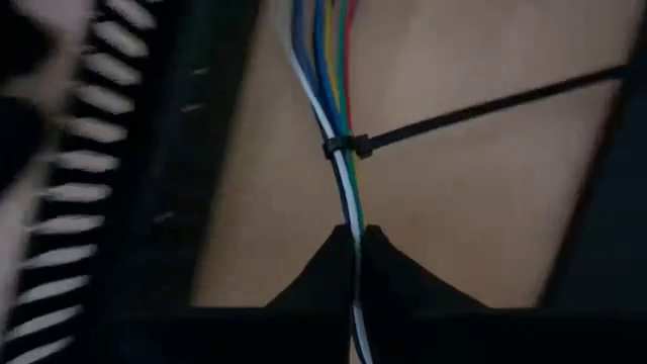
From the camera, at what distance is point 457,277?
14.4 cm

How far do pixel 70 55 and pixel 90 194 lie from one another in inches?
3.31

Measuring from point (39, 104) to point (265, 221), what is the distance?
150 millimetres

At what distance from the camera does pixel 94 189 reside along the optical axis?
0.168m

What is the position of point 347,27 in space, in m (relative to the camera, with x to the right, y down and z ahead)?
(0.010, -0.077, 0.160)

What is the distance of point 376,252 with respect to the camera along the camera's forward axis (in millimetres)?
84

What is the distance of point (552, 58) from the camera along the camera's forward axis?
14.7 cm

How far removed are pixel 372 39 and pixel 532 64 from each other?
0.243ft

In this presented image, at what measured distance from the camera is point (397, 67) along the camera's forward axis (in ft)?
0.513

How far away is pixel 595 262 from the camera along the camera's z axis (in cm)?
13.5

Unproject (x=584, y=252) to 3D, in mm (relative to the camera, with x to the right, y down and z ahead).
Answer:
(109, 29, 137)

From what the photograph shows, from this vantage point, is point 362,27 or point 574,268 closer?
point 574,268

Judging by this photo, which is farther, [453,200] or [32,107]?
[32,107]

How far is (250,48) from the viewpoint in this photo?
16.8 cm

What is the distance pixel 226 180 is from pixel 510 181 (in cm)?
13.3

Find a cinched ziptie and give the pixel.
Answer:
[346,147]

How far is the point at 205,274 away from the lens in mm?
161
